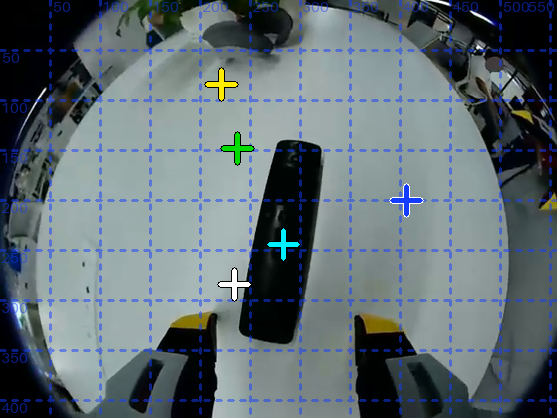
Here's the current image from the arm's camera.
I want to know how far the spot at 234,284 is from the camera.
13.2cm
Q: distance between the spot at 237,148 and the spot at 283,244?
10.2cm
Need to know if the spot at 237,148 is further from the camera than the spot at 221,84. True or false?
false
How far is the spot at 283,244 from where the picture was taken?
12.7cm
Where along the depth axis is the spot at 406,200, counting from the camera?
14.9cm
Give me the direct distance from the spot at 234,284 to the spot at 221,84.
25.3cm
